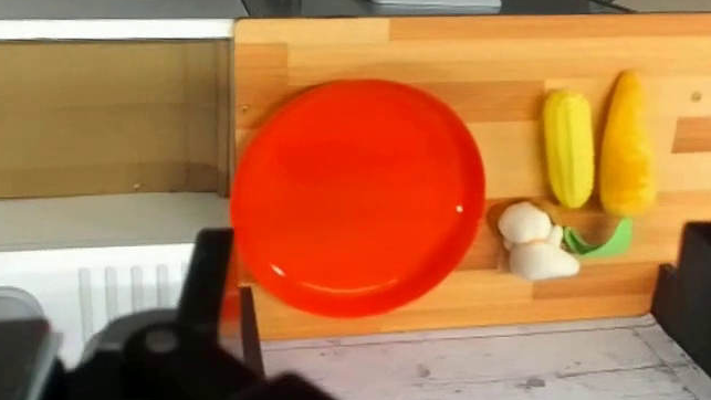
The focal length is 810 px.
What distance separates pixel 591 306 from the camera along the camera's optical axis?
26.17 inches

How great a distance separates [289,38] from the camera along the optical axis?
1.807 feet

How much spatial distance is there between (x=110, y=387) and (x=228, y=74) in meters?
0.50

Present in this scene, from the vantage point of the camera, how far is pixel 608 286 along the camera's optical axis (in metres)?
0.66

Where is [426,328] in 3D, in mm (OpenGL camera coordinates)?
(55, -102, -650)

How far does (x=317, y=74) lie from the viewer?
563 mm

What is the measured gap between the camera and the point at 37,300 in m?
0.58

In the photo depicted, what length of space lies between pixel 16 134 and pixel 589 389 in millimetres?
478

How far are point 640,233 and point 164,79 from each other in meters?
0.40

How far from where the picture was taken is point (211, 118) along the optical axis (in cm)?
65.4

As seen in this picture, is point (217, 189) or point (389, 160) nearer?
point (389, 160)

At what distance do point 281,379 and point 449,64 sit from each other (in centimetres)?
49.6

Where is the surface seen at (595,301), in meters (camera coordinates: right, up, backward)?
(0.192, -0.081, -0.664)

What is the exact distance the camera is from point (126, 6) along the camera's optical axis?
60.7 cm

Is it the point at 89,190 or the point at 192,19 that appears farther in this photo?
the point at 89,190

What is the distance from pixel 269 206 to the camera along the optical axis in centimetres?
58.3

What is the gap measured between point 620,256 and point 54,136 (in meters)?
0.46

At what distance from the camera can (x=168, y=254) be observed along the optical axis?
0.59 meters

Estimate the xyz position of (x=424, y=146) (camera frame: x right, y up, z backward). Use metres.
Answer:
(0.049, 0.039, -0.587)

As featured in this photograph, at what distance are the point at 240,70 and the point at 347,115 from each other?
81 mm

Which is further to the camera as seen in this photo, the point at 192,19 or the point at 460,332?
the point at 460,332
